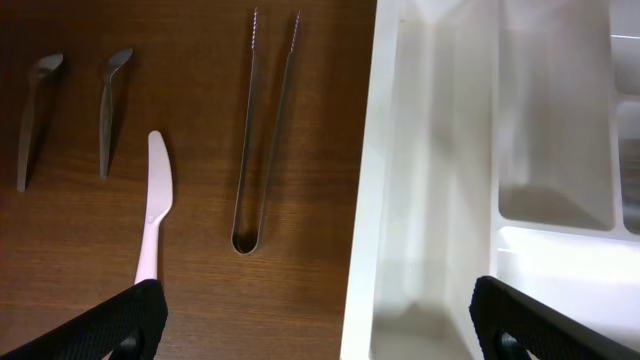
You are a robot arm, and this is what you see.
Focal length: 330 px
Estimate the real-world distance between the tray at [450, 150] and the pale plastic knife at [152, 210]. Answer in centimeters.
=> 25.9 centimeters.
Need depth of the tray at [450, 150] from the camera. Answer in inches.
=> 11.0 inches.
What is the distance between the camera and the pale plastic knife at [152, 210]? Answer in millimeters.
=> 273 millimeters.
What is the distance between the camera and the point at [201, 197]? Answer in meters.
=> 0.276 meters.
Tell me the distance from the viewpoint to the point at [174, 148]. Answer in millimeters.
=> 288 millimeters.
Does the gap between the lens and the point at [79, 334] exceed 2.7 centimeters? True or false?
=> True.
